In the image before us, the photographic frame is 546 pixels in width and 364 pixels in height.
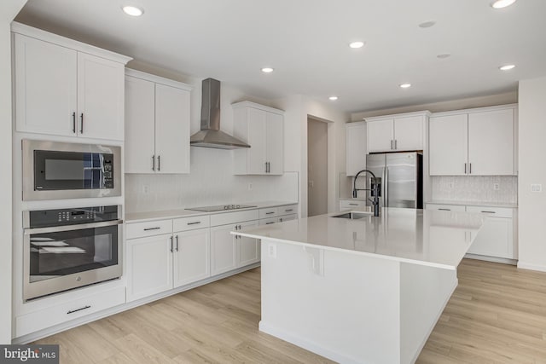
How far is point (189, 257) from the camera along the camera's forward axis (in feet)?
11.4

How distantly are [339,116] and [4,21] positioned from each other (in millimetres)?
4968

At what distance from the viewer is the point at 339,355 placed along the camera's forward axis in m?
2.15

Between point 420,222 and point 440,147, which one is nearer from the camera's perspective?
point 420,222

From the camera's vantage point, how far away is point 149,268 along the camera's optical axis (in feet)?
10.2

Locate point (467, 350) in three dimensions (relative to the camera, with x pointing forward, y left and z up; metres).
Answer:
(2.31, -1.41, -1.23)

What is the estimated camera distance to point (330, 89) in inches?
182

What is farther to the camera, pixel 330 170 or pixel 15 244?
pixel 330 170

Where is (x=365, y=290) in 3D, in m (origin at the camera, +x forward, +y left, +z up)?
(2.04, -0.59, -0.69)

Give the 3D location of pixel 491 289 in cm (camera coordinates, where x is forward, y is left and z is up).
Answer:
(357, -245, -120)

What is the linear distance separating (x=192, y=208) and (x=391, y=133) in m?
3.55

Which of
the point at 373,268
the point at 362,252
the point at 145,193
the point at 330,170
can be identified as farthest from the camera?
the point at 330,170

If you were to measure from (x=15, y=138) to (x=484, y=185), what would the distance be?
5950 millimetres

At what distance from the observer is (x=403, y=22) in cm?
263

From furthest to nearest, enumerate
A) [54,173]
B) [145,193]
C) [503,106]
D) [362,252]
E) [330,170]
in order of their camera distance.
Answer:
[330,170] > [503,106] > [145,193] > [54,173] > [362,252]

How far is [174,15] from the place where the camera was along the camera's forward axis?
252 cm

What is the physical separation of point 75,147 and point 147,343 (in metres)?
1.65

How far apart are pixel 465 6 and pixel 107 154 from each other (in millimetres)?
3114

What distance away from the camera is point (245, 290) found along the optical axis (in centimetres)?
355

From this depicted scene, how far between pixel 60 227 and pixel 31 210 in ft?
0.75

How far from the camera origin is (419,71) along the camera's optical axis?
3.84m

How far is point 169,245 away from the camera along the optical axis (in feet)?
10.7
